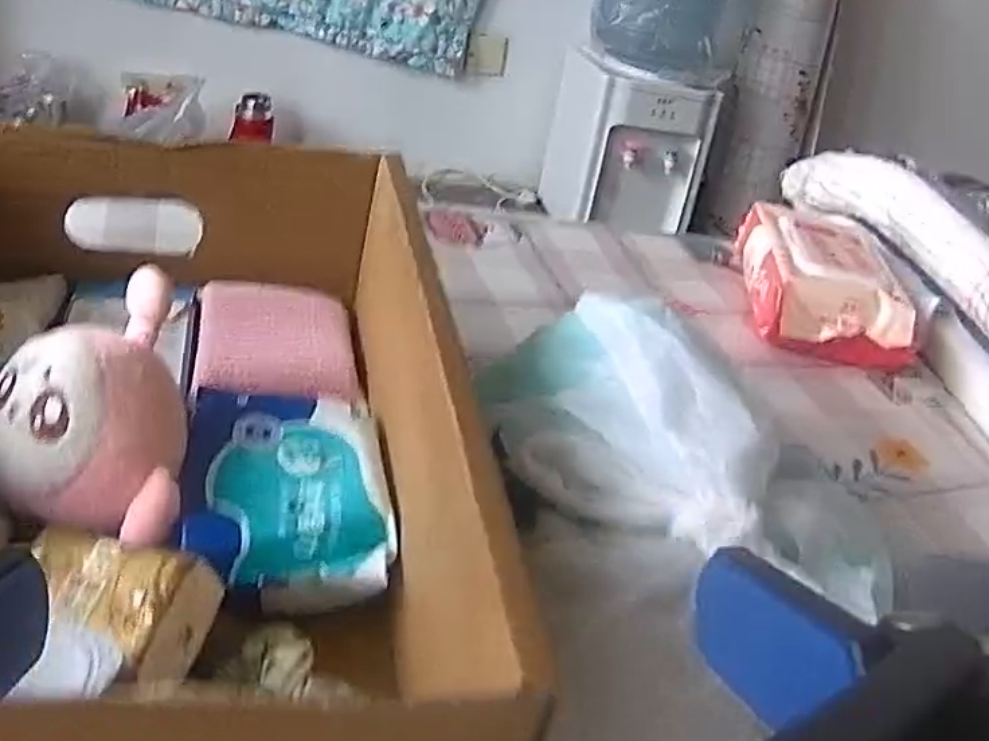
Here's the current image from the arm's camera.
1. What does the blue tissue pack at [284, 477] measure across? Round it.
about 9 cm
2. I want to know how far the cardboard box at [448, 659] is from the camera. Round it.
about 31 cm
